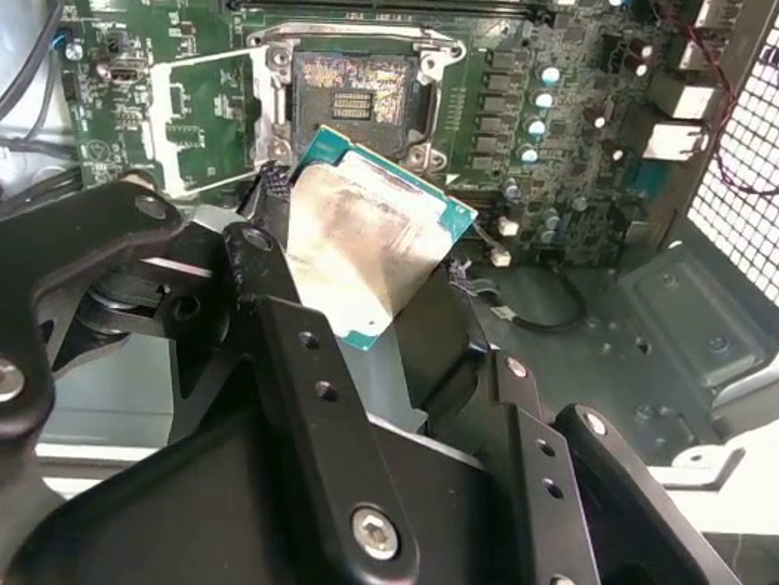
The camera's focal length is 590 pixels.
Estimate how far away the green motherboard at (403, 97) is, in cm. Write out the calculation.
Actual size ≈ 28.4 cm
Edges: (67, 97), (647, 97)
Size in pixels = 647 − 67 = 580 px
Depth = focal length × actual size / size in pixels = 590 × 28.4 / 580 = 28.9 cm
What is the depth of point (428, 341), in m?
0.139
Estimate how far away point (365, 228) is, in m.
0.142
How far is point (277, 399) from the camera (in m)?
0.076
